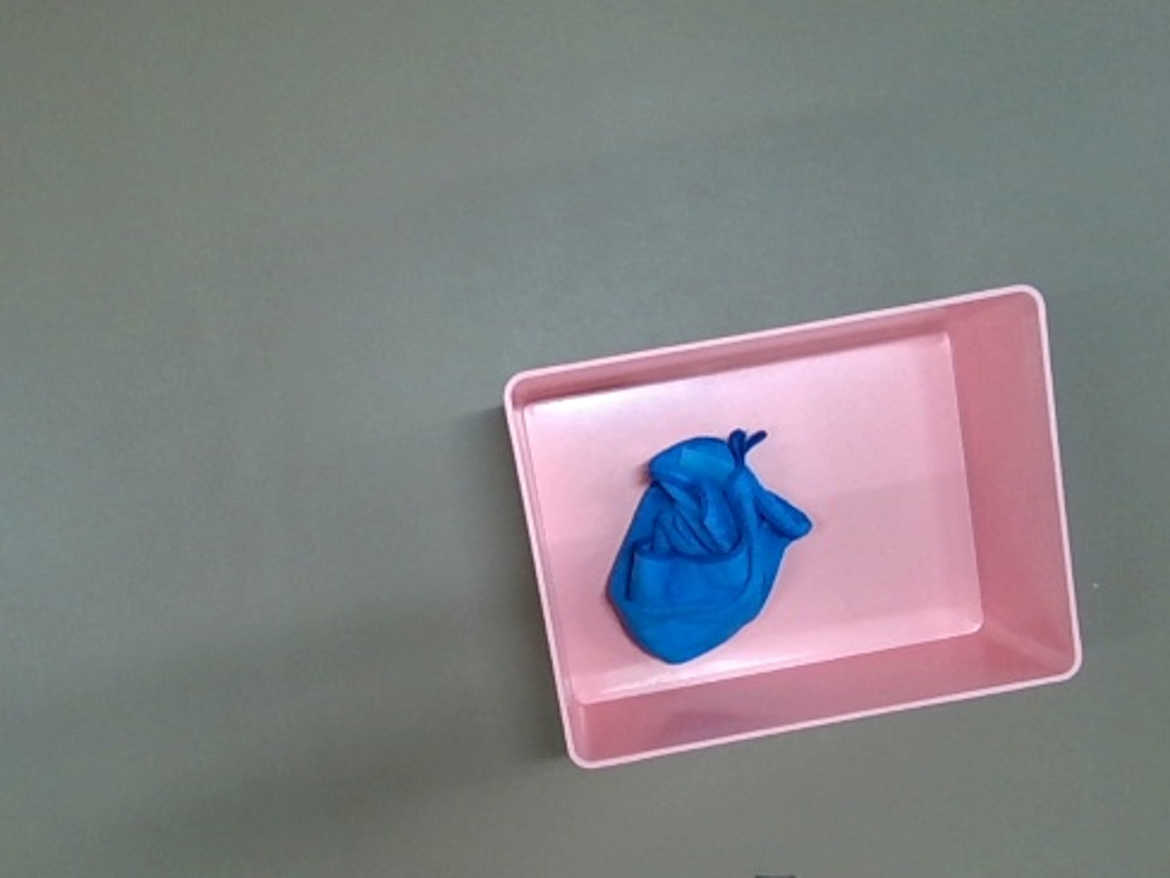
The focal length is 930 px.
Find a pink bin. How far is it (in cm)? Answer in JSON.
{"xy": [927, 587], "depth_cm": 65.2}
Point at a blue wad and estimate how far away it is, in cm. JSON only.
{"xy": [697, 563], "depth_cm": 61.4}
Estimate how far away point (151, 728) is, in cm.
65.3
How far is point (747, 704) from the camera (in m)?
0.609
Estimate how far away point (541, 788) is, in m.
0.666
